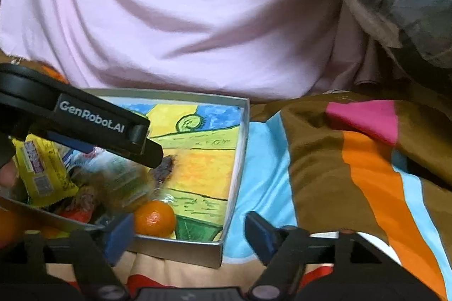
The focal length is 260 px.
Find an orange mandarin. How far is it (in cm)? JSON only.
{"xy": [156, 219], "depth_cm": 19.4}
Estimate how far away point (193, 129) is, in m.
0.36
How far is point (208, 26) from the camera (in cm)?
42.4
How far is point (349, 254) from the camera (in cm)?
7.0
